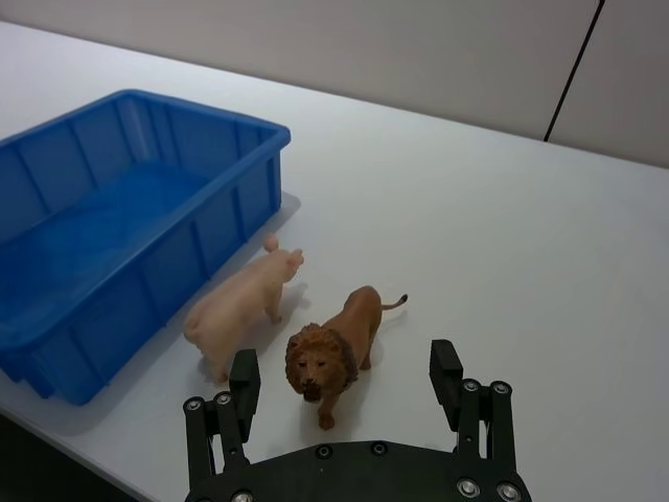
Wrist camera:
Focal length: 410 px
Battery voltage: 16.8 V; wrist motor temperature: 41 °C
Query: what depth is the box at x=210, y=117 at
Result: 35.1 centimeters.
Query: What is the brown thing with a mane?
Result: A toy lion
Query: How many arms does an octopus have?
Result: Eight
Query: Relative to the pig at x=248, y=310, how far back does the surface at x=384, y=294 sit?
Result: 6.7 centimeters.
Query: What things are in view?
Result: Blue bin, toy pig, toy lion, black gripper
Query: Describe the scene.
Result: A toy lion and a pale pink toy pig stand on a white table beside an empty-looking blue plastic bin. The black jaws of a gripper reach in from the bottom, open on either side of the lion. A plain light-coloured wall or panel is behind the table.
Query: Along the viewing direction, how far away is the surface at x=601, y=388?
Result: 25.5 centimeters.
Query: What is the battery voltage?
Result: The battery voltage is 16.8 V.
